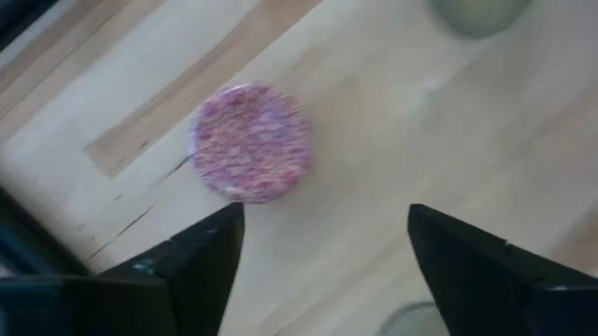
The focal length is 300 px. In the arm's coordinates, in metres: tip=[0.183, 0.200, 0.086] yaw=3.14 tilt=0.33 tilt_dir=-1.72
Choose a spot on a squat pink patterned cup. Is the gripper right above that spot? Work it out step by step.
Squat pink patterned cup: at (252, 129)
Where the gripper would land: (311, 197)
Error right in the image ≈ -0.033 m
Error up in the image ≈ 0.040 m
Image right, in the arm's axes = (cos(yaw), sin(yaw)) = (cos(3.14), sin(3.14)) = (-1.000, 0.002)
Image up, in the arm's axes = (-sin(yaw), cos(yaw)) = (-0.002, -1.000)
Move = error right × image right + error up × image up = -0.033 × (-1.000, 0.002) + 0.040 × (-0.002, -1.000) = (0.033, -0.040) m
Goal = tip + move = (0.183, 0.200) + (0.033, -0.040) = (0.216, 0.160) m
Distance to move = √(0.033² + (-0.040)²) = 0.052 m
Lined up (within 0.02 m)? 0.052 ≥ 0.02, so no
